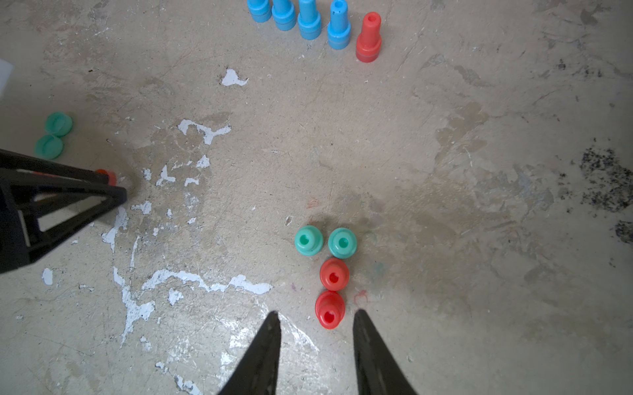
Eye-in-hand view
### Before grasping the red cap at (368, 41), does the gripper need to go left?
no

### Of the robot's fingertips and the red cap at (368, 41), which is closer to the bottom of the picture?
the robot's fingertips

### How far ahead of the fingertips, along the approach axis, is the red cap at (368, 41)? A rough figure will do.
21 cm

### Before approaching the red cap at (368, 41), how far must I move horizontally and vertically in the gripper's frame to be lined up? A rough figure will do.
right 5 cm; up 12 cm

